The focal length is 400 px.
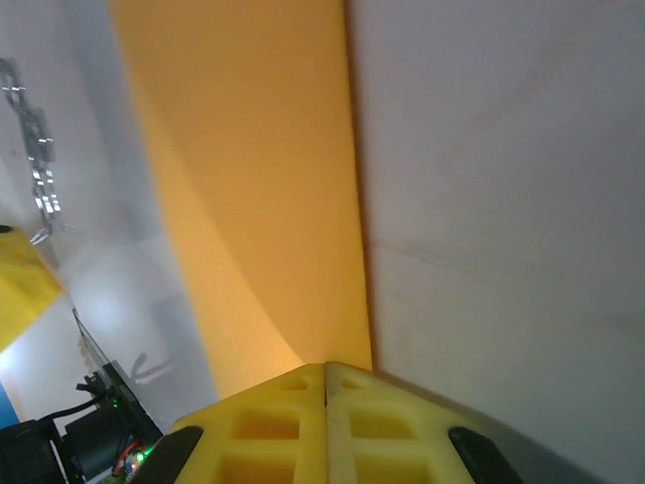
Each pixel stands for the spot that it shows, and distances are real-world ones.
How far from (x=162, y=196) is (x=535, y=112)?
140 mm

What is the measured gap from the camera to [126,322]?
32.9cm

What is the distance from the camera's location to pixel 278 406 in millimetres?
71

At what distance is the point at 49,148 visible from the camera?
1.084ft

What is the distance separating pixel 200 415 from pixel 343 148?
53 mm

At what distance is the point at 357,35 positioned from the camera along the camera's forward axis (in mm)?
65

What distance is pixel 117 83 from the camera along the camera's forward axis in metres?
0.155

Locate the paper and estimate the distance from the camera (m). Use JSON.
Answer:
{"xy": [242, 182], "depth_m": 0.096}

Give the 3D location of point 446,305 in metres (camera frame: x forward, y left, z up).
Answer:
(0.069, -0.022, -0.011)

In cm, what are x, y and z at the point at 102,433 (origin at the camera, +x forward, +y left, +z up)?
(41.0, 22.8, -20.0)

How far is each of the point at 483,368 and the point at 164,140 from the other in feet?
0.385

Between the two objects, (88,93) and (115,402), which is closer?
(88,93)

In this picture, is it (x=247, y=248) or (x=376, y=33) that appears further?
(x=247, y=248)

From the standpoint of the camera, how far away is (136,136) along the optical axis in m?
0.159

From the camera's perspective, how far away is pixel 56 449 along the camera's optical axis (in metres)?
0.393

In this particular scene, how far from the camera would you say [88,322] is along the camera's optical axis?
0.568 meters

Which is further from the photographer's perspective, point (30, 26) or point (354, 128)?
point (30, 26)

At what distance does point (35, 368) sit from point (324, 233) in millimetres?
782
